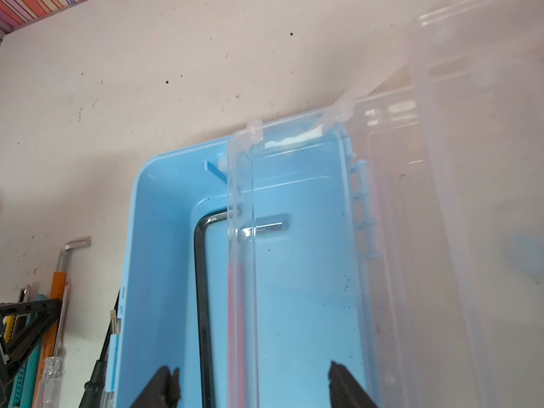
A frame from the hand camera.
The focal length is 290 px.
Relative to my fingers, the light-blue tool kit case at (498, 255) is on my right.
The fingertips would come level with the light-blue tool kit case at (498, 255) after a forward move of 8.5 cm.
